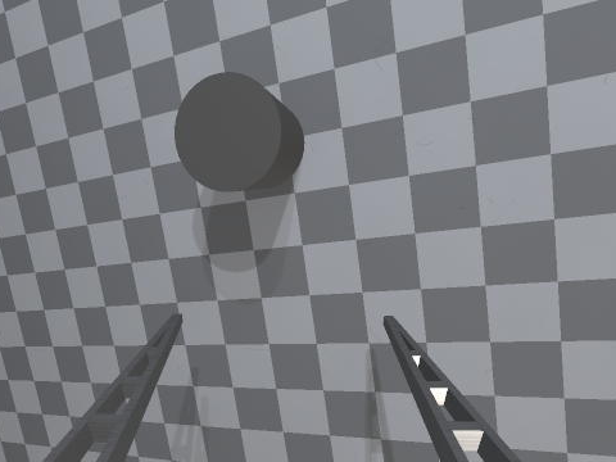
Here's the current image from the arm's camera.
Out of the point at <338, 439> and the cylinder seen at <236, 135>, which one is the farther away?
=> The point at <338, 439>.
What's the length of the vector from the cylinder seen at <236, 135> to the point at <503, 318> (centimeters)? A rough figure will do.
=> 16 cm.
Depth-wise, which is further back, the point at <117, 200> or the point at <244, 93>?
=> The point at <117, 200>.
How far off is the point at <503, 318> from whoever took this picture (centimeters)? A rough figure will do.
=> 17 cm.
